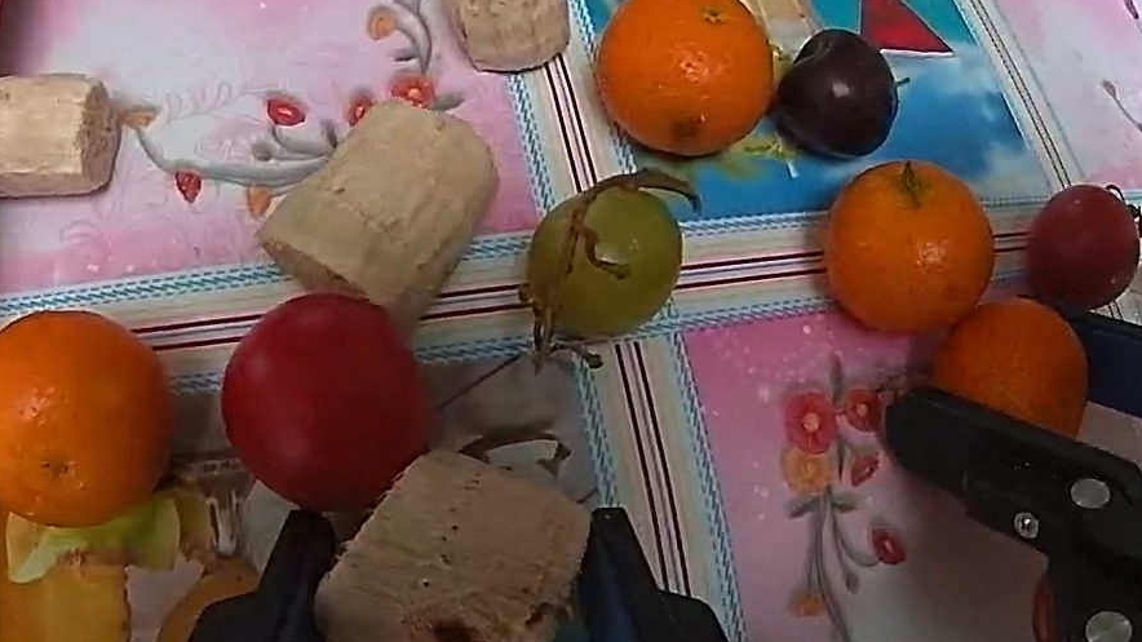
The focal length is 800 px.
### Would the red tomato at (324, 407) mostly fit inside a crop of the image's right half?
no

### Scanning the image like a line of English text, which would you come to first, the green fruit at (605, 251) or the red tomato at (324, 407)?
the red tomato

